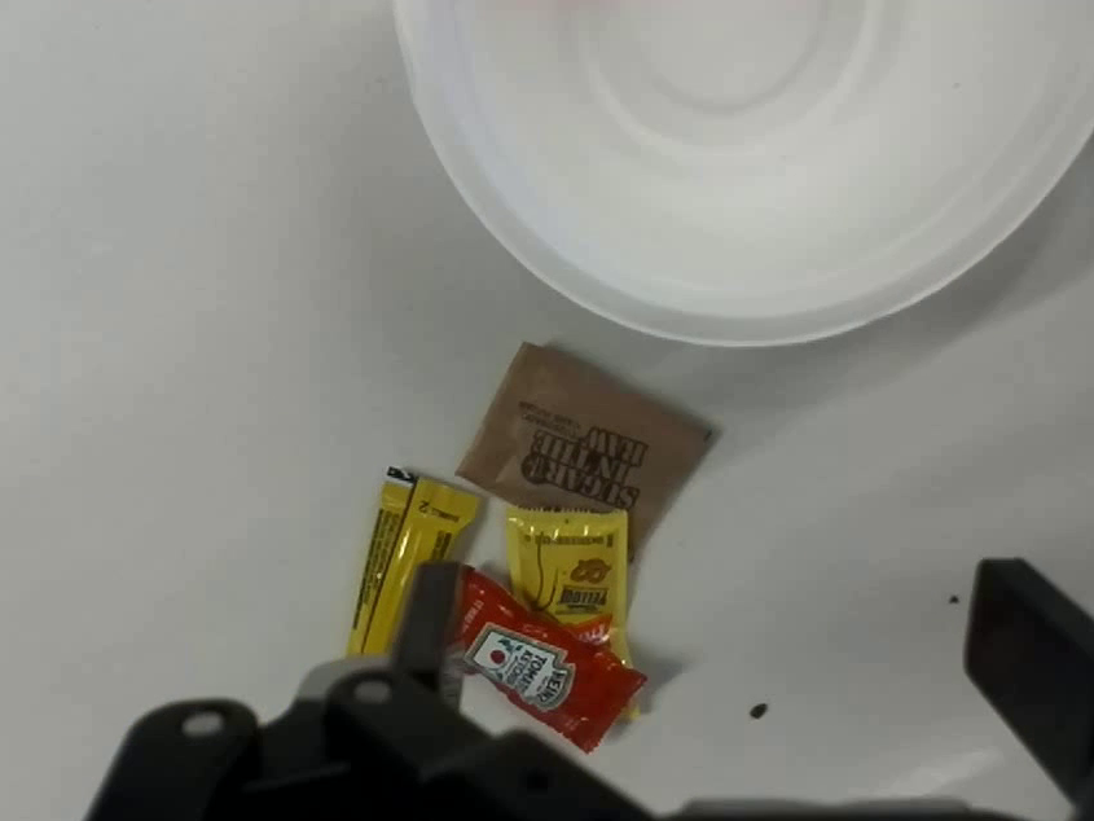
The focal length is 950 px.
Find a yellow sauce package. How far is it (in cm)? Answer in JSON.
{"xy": [570, 558], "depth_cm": 29.9}
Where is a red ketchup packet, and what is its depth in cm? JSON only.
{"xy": [550, 667], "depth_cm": 30.7}
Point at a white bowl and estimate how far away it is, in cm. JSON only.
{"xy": [745, 222], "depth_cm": 25.2}
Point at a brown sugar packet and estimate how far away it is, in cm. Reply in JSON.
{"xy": [589, 433], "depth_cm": 28.7}
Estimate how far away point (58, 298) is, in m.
0.28
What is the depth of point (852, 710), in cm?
32.4
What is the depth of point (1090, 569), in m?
0.30
